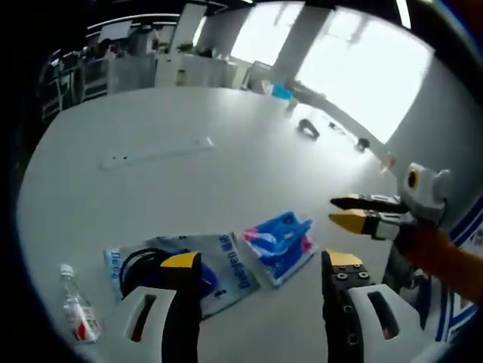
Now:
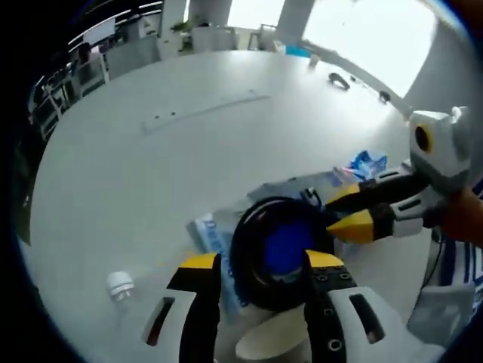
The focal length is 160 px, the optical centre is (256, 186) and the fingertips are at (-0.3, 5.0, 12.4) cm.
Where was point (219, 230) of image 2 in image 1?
[121, 260]
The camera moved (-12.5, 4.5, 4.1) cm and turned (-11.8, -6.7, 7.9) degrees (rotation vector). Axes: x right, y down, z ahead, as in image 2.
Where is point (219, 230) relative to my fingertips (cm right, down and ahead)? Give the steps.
In image 1: (121, 260)
Lens distortion: too large to triangulate
Depth ~ 14.7 cm
Right of the camera ~ -3.6 cm
Down from the camera ~ 4.2 cm
Offset = (right, down, depth) - fingertips = (-3.6, 4.2, 14.7) - (-0.3, 5.0, 12.4) = (-3.3, -0.8, 2.3) cm
Between the fingers? no
